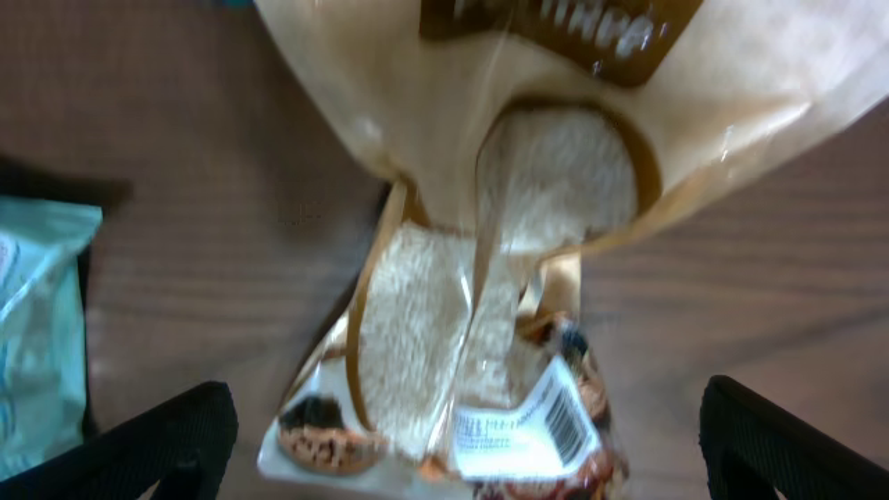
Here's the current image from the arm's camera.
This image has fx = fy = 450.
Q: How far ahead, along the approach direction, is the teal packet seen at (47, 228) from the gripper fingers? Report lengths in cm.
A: Roughly 5.2 cm
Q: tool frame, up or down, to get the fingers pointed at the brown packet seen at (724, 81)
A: Up
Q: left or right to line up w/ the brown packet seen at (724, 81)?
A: Right
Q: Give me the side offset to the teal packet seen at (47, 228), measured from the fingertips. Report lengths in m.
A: Left 0.119 m
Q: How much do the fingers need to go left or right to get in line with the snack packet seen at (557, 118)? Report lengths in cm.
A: Right 3.1 cm
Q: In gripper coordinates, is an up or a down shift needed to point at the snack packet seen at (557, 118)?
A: Up
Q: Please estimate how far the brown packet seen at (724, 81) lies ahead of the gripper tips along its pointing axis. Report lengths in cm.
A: Roughly 4.9 cm
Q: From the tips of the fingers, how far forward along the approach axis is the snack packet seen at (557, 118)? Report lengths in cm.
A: Roughly 5.6 cm
